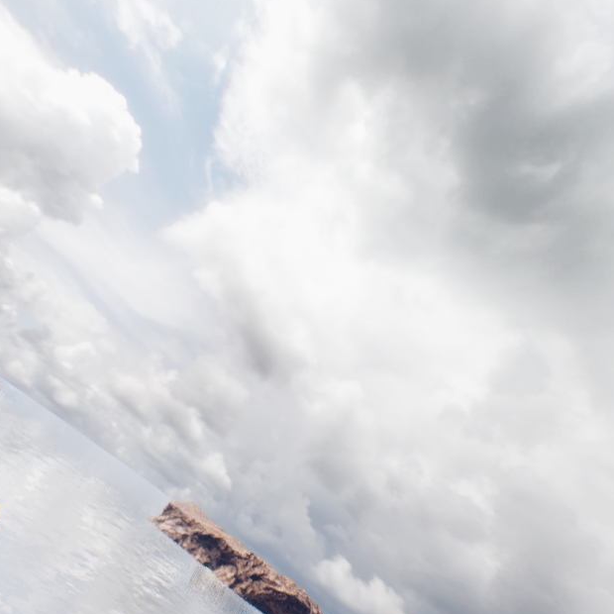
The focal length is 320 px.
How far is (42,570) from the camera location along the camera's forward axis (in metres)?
54.3

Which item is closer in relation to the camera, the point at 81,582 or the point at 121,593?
the point at 81,582

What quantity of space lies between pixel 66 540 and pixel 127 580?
1687cm

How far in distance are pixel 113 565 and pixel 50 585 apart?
30505 mm

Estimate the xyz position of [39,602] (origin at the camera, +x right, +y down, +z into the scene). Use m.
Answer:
(-39.20, 43.23, 46.29)

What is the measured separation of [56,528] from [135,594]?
24251 millimetres

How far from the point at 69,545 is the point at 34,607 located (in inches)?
1265

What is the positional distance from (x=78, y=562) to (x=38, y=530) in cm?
1105

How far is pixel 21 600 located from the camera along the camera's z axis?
1740 inches

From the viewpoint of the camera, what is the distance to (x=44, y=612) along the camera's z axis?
45.0 m

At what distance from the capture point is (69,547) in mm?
70036

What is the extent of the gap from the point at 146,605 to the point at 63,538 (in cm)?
2406

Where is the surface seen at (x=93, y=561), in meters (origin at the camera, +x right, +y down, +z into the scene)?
(-48.40, 57.56, 71.71)

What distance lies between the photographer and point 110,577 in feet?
229

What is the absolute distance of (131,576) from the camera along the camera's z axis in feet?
255

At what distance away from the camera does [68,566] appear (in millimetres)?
61723

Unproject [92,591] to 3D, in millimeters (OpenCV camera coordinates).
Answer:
(-40179, 53317, 59205)

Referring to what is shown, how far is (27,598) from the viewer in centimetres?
4537

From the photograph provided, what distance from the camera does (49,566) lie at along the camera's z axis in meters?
56.9
